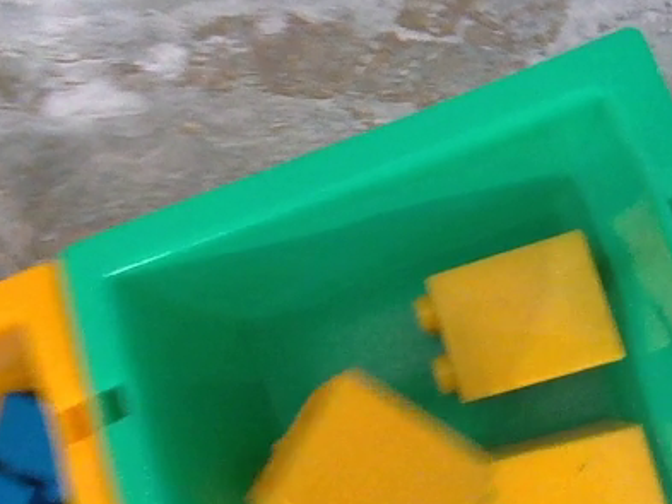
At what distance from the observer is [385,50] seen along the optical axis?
215 mm

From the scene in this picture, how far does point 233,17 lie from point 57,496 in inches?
6.32

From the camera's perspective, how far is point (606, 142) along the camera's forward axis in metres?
0.126

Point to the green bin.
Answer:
(346, 205)

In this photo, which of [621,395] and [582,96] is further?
[621,395]

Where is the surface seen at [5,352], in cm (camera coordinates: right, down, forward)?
(-7.8, 2.4, 15.6)

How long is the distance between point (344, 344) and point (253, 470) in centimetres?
4.8

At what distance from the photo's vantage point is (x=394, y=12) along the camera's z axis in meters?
0.216

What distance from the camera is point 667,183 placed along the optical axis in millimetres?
114

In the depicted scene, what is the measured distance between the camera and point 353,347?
196 millimetres

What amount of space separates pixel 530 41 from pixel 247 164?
95mm

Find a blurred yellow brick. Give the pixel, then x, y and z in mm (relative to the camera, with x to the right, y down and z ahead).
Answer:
[371, 489], at (8, 50, 136)

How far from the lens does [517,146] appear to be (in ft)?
0.418

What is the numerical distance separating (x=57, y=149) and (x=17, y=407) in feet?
0.314

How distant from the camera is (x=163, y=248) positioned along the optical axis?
0.133m

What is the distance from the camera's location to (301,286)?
17.6 cm

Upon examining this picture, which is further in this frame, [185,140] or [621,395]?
[185,140]

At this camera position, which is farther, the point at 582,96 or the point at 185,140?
the point at 185,140

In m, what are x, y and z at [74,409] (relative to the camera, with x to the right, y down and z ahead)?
(-0.053, 0.032, 0.132)
